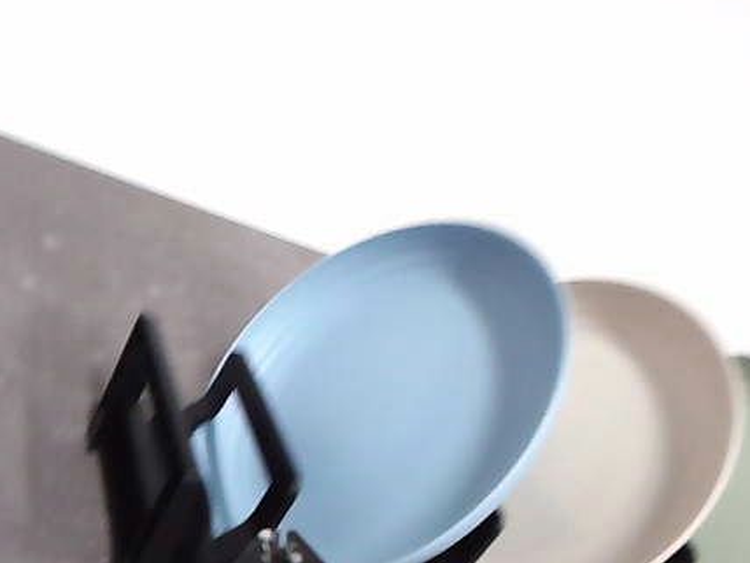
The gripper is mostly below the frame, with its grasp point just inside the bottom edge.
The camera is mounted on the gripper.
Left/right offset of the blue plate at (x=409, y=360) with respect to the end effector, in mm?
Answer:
right by 66 mm
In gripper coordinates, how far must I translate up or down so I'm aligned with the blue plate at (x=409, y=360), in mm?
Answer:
down by 53 mm
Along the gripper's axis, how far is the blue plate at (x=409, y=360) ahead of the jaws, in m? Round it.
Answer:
0.27 m
